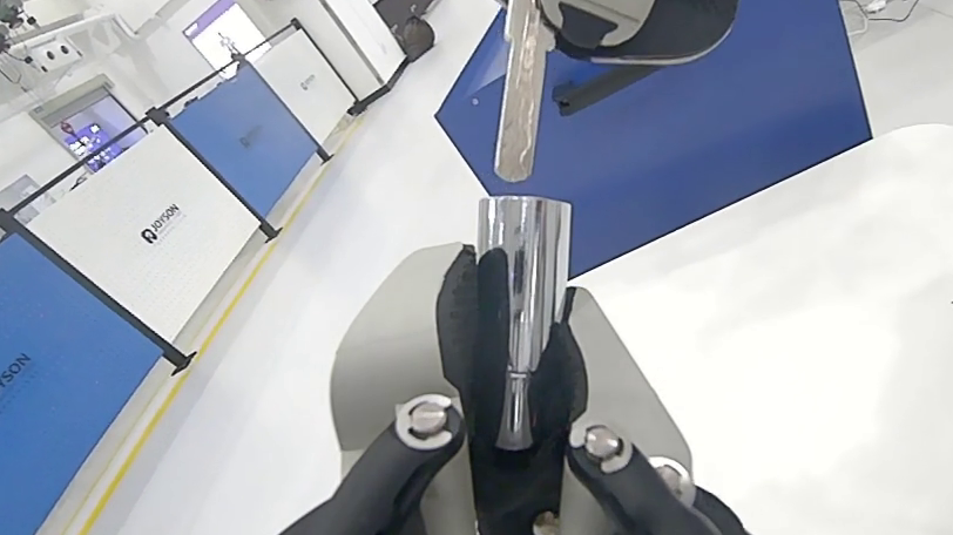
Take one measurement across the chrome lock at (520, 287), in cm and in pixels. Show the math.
True size ~ 5.0 cm
Edge pixels: (513, 450), (525, 196)
Apparent size = sqrt((525 - 513)**2 + (450 - 196)**2) = 254 px
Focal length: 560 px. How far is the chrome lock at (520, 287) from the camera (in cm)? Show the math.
Distance from the camera = focal length * true size / apparent size = 560 * 5.0 / 254 = 11.0 cm
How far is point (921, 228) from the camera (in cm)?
43.0
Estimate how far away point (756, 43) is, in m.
0.529
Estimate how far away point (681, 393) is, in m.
0.443
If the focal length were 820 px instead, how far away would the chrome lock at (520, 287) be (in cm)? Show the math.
Distance from the camera = focal length * true size / apparent size = 820 * 5.0 / 254 = 16.1 cm
